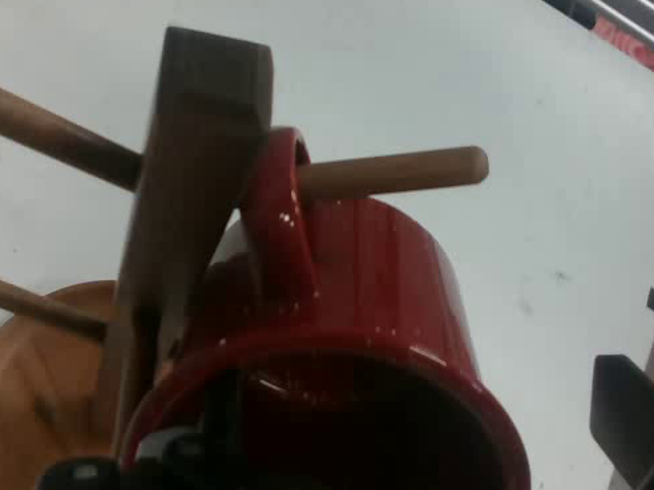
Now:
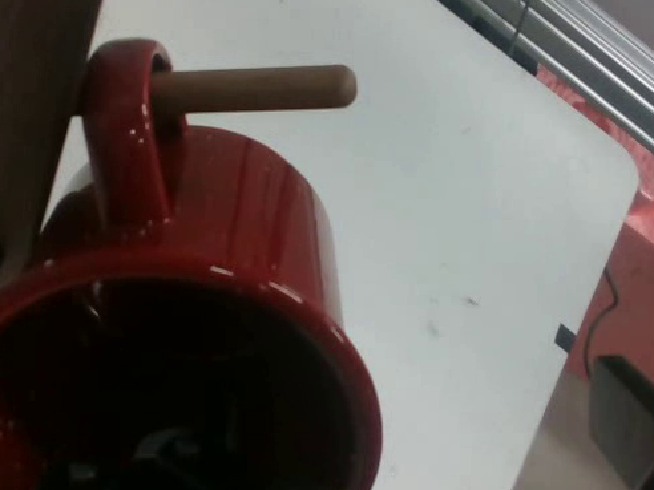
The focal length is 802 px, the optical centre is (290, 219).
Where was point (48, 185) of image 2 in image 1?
[205, 264]
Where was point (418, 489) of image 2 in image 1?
hidden
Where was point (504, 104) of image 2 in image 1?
[574, 70]
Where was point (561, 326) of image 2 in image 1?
[652, 289]
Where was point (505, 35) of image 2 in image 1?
out of view
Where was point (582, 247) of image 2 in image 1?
out of view
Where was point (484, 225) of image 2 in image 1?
[566, 196]
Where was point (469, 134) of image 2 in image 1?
[542, 106]
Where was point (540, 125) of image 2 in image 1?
[612, 87]
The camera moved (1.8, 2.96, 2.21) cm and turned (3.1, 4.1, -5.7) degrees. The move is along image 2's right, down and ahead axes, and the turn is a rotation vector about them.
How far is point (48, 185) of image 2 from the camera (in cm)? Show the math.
Match in image 1: (205, 264)
Lens distortion: small
Without the rotation = (205, 264) rotated by (-3.1, -4.1, 5.7) degrees = (140, 297)
Disparity in y = 297 - 185 = 112 px
Pixels from centre = 297 - 219 = 78 px
Depth = (focal length × move down - pixels from centre × move ahead) / disparity = (802 × 2.96 - 78 × 2.21) / 112 = (2373.92 - 172.38) / 112 = 2201.54 / 112 = 19.7 cm
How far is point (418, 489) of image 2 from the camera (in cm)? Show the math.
Match in image 1: hidden, so can't triangulate
Depth ≈ 46.5 cm
